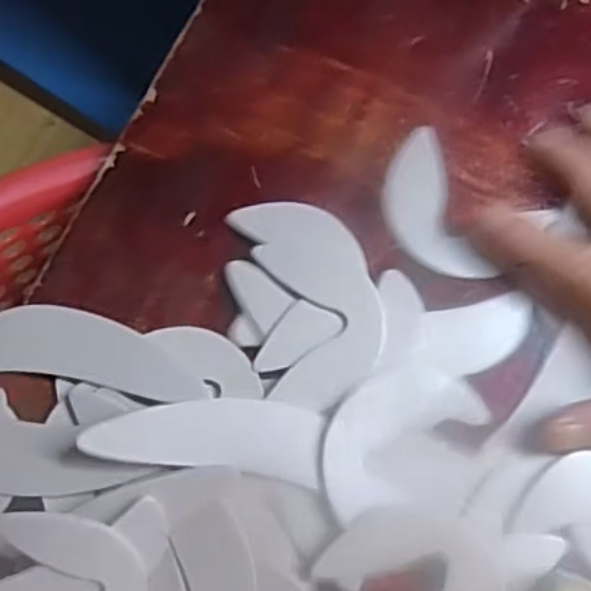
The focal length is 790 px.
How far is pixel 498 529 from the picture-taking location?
0.927 feet

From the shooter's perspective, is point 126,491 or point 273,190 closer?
point 126,491

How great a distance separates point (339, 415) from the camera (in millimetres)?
288

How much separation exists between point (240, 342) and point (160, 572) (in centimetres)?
8.8

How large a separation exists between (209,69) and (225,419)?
0.15 metres

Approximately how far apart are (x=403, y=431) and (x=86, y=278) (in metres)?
0.14

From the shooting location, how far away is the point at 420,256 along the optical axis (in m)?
0.31

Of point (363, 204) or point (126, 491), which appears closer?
point (126, 491)

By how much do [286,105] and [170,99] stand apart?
4.9 centimetres

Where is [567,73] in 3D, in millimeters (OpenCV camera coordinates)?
(116, -94, 336)

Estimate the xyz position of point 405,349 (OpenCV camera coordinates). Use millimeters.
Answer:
(42, 20, 298)

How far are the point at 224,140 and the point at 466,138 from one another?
0.332 ft

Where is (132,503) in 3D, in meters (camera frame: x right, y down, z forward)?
(-0.057, 0.073, 0.277)

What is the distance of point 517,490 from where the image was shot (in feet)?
0.94

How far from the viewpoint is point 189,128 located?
13.08 inches

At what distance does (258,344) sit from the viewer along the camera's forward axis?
30.2 cm

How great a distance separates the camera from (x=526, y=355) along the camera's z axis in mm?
303

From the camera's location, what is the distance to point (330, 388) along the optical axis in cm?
29.3

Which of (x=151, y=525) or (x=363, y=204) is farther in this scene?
(x=363, y=204)

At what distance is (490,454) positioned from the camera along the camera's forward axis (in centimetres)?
29.2

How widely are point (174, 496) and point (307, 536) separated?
49mm
